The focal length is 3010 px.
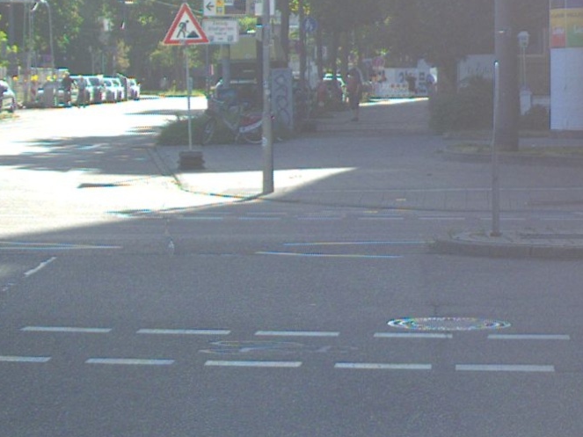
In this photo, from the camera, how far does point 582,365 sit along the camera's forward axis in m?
16.7

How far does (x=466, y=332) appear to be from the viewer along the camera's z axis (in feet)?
61.0

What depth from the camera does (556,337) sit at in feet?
60.0

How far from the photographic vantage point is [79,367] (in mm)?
16282

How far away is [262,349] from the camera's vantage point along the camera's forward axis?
17.4 metres

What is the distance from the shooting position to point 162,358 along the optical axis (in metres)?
17.0

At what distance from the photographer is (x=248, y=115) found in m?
67.0
